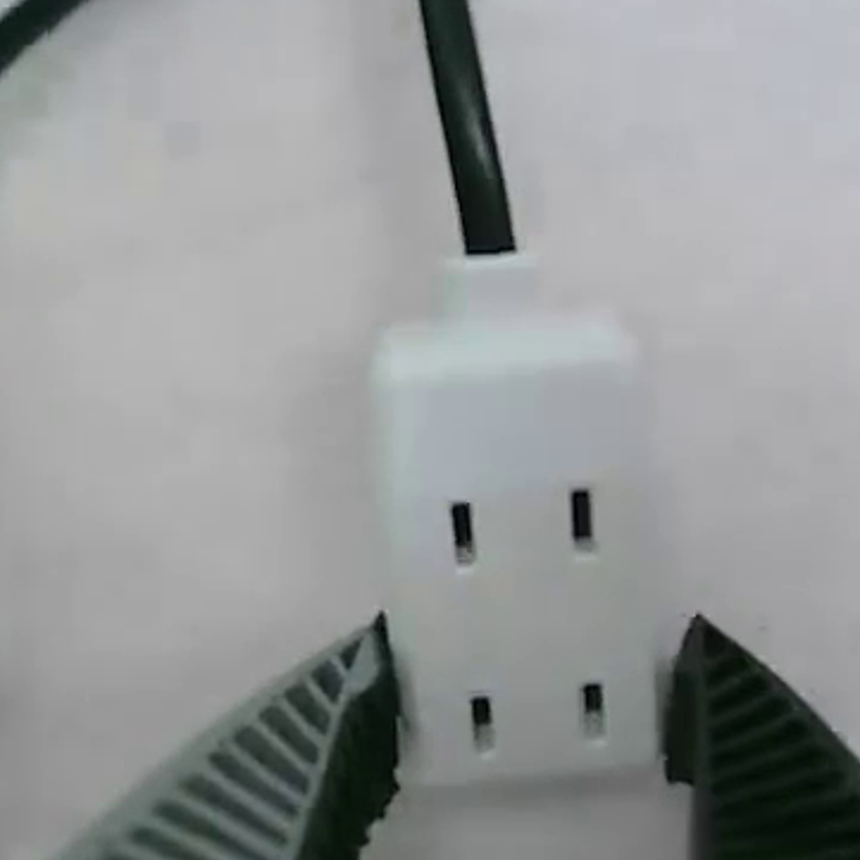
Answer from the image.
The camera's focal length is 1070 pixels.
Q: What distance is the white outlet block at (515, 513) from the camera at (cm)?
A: 11.2 centimetres
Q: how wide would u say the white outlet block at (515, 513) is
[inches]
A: 1.1 inches
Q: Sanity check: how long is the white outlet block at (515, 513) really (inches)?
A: 2.2 inches
